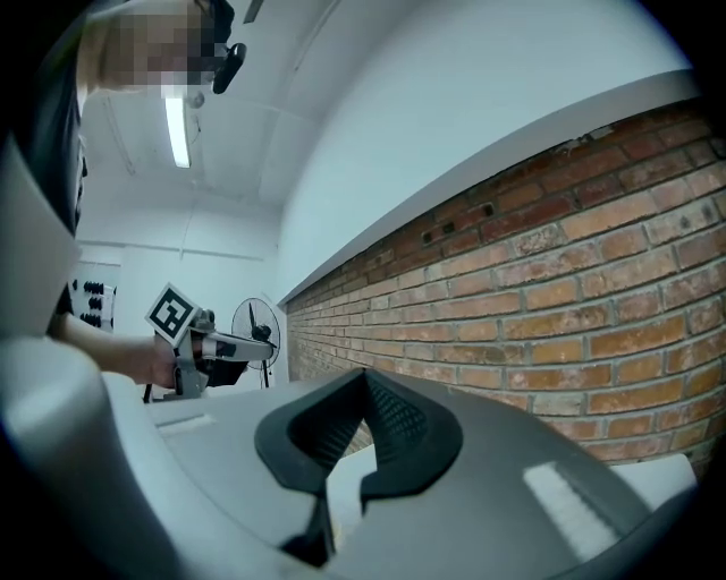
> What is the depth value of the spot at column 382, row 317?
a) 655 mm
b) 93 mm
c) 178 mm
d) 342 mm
a) 655 mm
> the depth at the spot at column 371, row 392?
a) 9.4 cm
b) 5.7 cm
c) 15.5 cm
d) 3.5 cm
a) 9.4 cm
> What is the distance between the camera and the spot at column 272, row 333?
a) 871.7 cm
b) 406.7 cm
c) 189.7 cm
c) 189.7 cm
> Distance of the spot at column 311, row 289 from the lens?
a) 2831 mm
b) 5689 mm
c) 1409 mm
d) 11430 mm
c) 1409 mm
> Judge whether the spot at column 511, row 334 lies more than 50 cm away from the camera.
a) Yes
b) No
b) No
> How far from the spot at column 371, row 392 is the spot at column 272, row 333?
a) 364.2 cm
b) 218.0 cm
b) 218.0 cm
